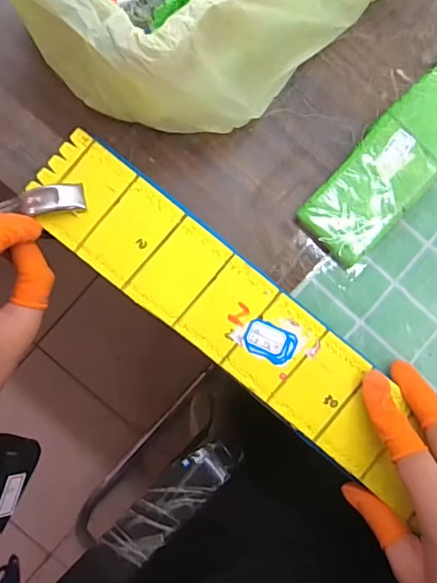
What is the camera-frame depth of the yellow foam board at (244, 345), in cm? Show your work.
Opposite edges: (31, 184), (398, 478)
Physical size across the view: about 31.3 cm
Apparent size = sqrt((398 - 31)^2 + (478 - 184)^2) = 470 px
Focal length: about 480 px
Distance from the camera = focal length * physical size / apparent size = 480 * 31.3 / 470 = 32.0 cm
